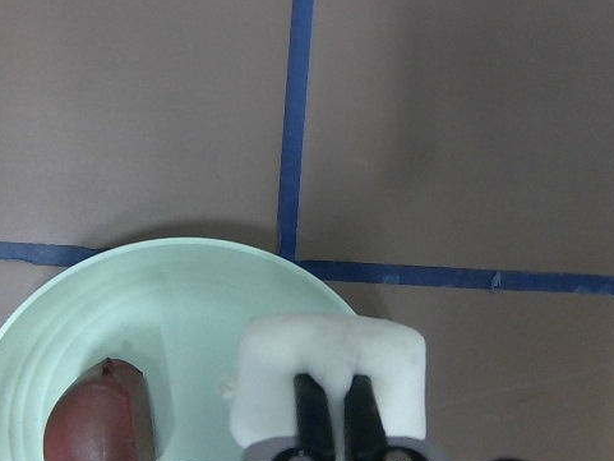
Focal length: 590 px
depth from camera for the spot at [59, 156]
Maybe 0.272 meters.
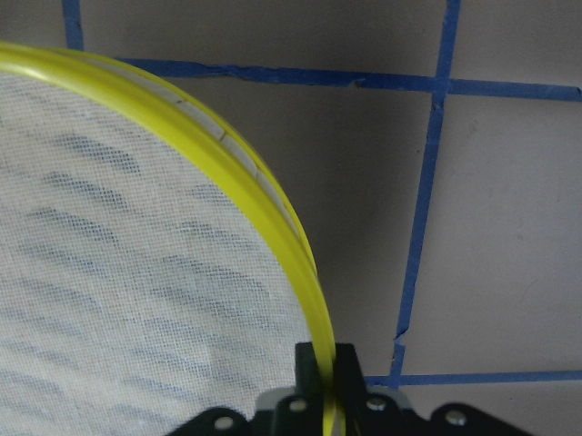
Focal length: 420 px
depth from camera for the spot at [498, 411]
Maybe 0.376 meters.
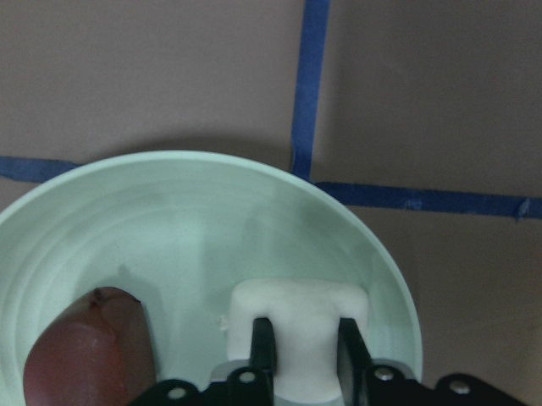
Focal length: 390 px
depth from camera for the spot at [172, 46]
Maybe 0.154 meters.
